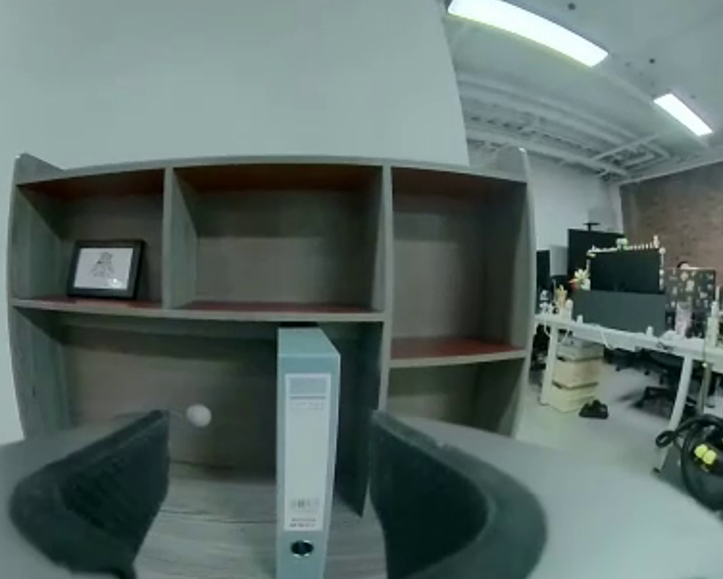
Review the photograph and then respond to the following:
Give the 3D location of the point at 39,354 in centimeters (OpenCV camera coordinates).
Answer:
(-56.1, 13.4, 30.8)

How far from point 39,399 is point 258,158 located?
0.59 m

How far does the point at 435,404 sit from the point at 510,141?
3.73 m

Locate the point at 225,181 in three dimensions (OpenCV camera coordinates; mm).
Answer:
(-208, -174, 407)

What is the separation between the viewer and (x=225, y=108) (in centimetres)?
45.3

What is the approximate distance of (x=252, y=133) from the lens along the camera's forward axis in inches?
18.56

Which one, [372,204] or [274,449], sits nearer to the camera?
[372,204]

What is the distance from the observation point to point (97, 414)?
1.323 ft

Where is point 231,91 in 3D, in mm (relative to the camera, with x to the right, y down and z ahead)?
(-228, -391, 454)

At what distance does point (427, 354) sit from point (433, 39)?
0.68 meters

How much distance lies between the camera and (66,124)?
34.9cm

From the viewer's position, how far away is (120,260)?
392mm

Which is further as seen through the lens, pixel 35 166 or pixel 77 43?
pixel 77 43

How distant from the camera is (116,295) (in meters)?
0.38

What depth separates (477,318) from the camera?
596 mm

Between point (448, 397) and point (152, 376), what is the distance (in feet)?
1.91

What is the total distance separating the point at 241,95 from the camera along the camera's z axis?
46.0cm

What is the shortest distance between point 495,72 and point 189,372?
3.09 metres

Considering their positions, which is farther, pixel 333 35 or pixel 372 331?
pixel 333 35

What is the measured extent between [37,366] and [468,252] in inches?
33.45

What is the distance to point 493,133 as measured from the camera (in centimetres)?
323.9
